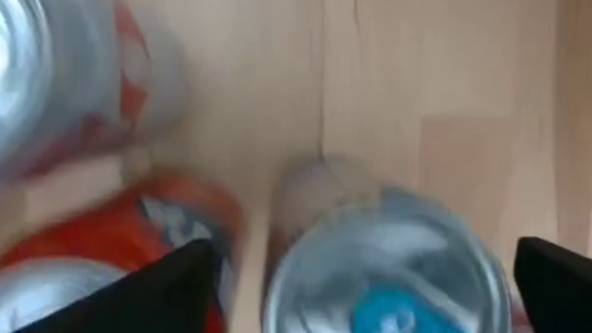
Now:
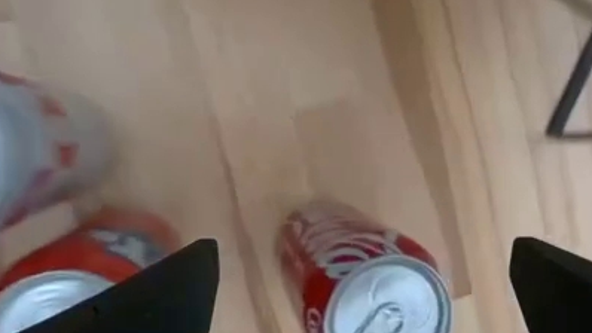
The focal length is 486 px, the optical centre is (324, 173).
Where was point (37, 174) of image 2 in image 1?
[87, 120]
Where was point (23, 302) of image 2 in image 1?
[12, 310]
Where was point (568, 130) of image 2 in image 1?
out of view
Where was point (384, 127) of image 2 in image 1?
[526, 164]
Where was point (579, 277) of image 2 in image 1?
on the gripper
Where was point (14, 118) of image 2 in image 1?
[72, 25]
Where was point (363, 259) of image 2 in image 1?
out of view
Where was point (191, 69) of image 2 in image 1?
[311, 28]
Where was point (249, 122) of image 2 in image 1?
[363, 114]
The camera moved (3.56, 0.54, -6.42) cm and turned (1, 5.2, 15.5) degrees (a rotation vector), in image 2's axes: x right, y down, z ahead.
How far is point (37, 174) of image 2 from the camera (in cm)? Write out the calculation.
Match in image 1: (87, 120)
Lens distortion: small
Corrected for the turn = (87, 120) rotated by (-1, -5.2, -15.5) degrees = (26, 201)
Shift in y = 201 - 174 = 27 px
Pixels from centre = 201 - 173 = 28 px
Depth = (focal length * move down - pixels from centre * move ahead) / shift = (486 * 0.54 - 28 * (-6.42)) / 27 = (262.44 - (-179.76)) / 27 = 442.2 / 27 = 16.4 cm
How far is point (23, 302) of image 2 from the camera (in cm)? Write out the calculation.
Match in image 1: (12, 310)
Lens distortion: small
Corrected for the turn = (12, 310) rotated by (-1, -5.2, -15.5) degrees = (-2, 418)
Shift in y = 418 - 302 = 116 px
Pixels from centre = 418 - 173 = 245 px
Depth = (focal length * move down - pixels from centre * move ahead) / shift = (486 * 0.54 - 245 * (-6.42)) / 116 = (262.44 - (-1572.9)) / 116 = 1835.34 / 116 = 15.8 cm
